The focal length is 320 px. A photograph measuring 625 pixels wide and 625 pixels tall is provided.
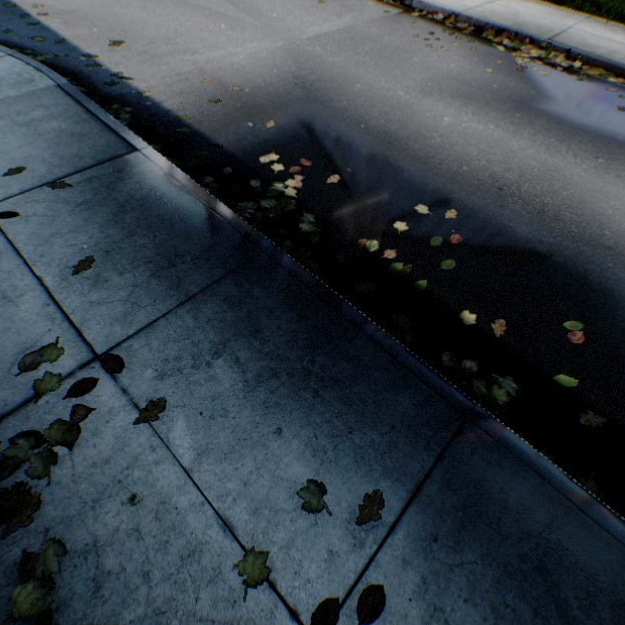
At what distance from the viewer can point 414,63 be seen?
5629 millimetres

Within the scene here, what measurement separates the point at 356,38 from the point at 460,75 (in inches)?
83.2

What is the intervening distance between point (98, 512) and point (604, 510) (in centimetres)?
263

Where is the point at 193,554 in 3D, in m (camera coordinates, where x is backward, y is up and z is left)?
(-1.51, -1.13, 0.56)

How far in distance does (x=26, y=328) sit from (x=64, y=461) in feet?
3.12

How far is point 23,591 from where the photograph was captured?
139 cm

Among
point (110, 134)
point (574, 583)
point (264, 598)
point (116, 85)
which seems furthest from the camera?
point (116, 85)

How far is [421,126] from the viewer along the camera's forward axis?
438 cm

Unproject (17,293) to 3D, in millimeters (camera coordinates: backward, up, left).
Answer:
(-2215, 132, 2020)

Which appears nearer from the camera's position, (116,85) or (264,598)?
(264,598)

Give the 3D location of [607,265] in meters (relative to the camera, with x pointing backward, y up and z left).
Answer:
(-3.13, 0.46, -2.86)

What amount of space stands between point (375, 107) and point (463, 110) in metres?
1.35

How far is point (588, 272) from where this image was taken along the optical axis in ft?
10.0

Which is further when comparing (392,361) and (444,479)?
(392,361)

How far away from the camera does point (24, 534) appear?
150 cm

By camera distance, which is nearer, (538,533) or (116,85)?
(538,533)

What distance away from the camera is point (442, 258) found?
9.85 ft

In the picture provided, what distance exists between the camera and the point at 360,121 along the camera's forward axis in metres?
4.32

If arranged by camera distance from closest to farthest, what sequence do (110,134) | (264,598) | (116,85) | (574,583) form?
1. (264,598)
2. (574,583)
3. (110,134)
4. (116,85)

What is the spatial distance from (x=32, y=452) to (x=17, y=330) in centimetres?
84

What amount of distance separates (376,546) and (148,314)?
6.30 ft

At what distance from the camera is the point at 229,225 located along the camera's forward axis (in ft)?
8.99

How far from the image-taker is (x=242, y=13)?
636 cm
